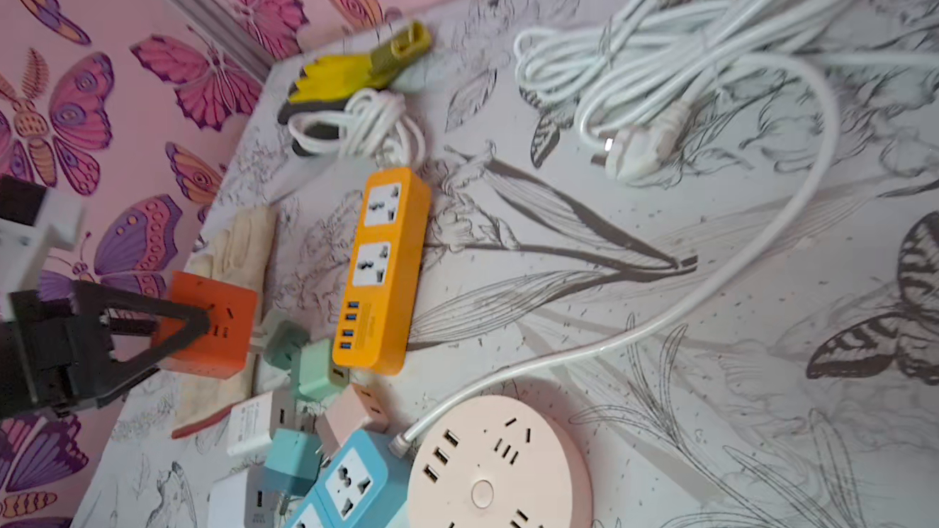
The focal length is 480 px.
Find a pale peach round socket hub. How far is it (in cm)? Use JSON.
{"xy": [497, 503], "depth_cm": 26.7}
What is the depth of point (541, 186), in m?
0.36
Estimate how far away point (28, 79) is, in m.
0.58
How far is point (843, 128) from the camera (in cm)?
26.1
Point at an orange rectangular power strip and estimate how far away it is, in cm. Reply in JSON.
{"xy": [383, 266], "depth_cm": 37.8}
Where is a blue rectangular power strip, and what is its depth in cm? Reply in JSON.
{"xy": [323, 517], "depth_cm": 33.3}
